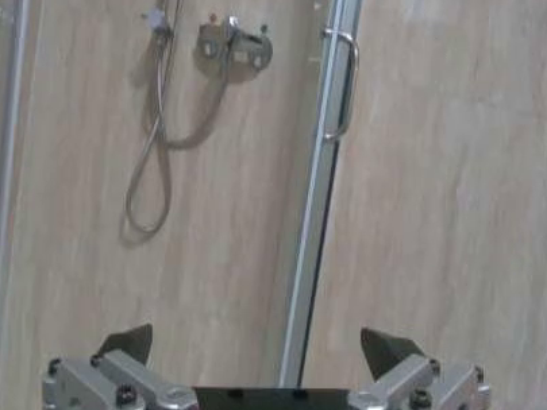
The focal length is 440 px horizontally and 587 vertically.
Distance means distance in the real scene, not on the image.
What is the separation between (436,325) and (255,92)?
2.341 ft

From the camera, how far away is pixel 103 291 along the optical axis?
127.8 centimetres

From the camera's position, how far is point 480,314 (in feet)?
4.246

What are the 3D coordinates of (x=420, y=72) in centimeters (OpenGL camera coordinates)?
(40.9, 28.1, -127.1)

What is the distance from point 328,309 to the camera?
129.3cm

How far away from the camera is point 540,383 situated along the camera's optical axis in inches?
51.18

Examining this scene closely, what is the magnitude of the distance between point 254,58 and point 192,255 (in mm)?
462

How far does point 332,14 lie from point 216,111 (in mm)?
510

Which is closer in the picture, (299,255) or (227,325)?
(299,255)

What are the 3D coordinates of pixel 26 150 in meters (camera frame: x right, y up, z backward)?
(-0.719, 0.120, -1.223)

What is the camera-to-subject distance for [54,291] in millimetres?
1274

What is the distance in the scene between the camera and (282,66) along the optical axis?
1.265 metres

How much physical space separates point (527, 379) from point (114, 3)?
1.422 metres

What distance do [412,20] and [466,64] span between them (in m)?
0.174

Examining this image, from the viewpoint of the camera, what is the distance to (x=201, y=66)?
1259 mm

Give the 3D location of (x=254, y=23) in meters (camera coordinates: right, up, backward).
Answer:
(-0.056, 0.393, -1.260)

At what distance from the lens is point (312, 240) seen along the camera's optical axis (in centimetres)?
88.1

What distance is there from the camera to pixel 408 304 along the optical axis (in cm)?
129.3

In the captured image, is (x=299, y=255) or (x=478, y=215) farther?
(x=478, y=215)

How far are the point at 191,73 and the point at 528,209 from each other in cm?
98.8
